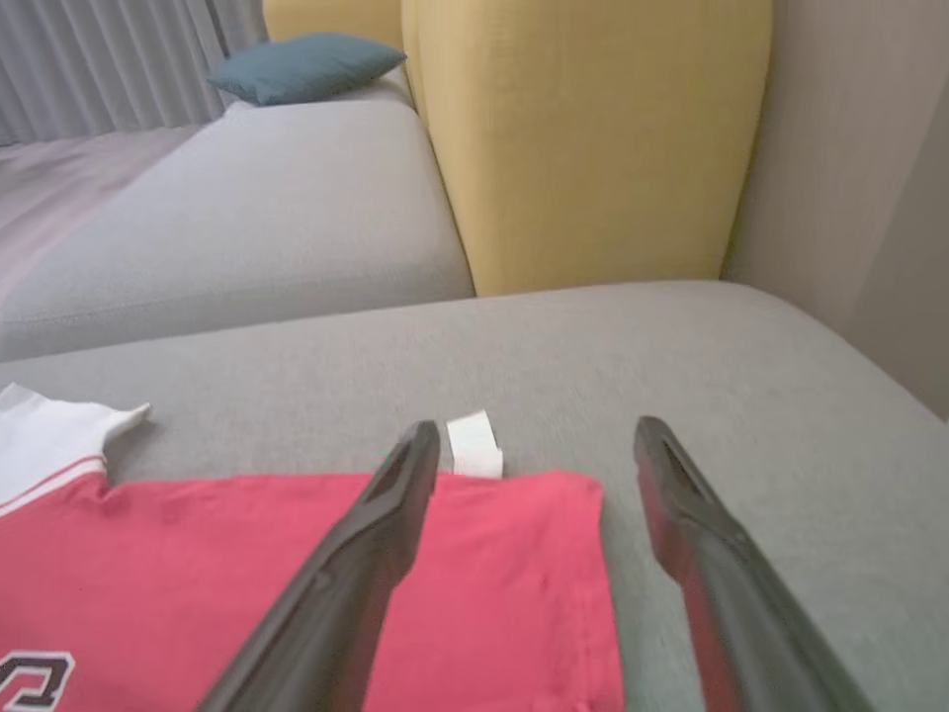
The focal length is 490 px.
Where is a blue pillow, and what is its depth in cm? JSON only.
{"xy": [298, 70], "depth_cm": 134.5}
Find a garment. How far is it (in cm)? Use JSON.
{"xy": [82, 604], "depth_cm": 20.1}
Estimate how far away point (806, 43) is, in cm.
45.0
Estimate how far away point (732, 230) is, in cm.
59.5
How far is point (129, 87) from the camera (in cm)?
278.2
